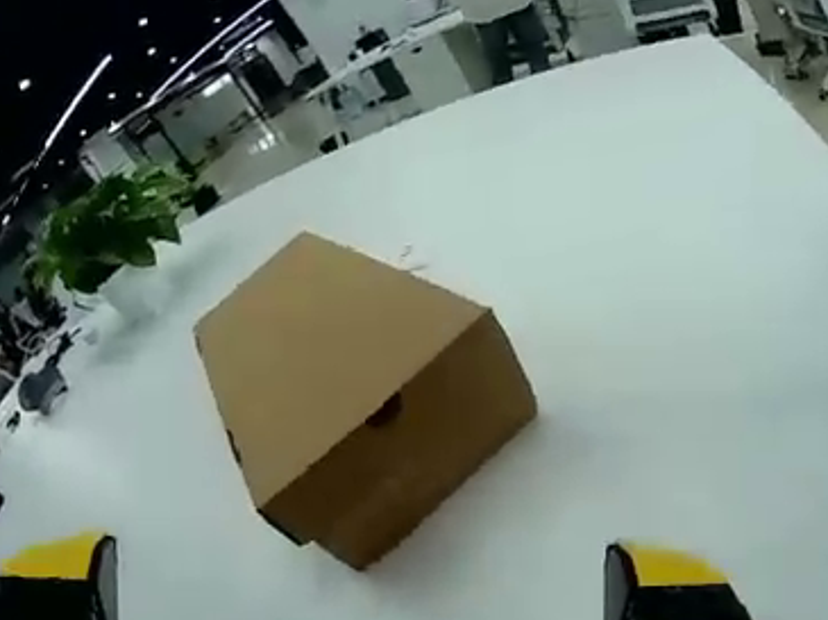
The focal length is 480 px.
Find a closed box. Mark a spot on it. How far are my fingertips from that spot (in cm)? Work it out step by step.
Where the fingertips would meet: at (384, 526), depth ≈ 12.8 cm
Closed box: at (364, 391), depth ≈ 24.6 cm
Forward = object depth - fingertip depth = 24.6 - 12.8 = 11.8 cm
Right of the fingertips ≈ -0.1 cm
Down from the fingertips ≈ -2.4 cm
Straight-line distance = sqrt(forward^2 + right^2 + down^2) = sqrt(11.8^2 + (-0.1)^2 + (-2.4)^2) = 12.0 cm
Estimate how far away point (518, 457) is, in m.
0.27
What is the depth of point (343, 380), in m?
0.26
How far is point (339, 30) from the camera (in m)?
5.07
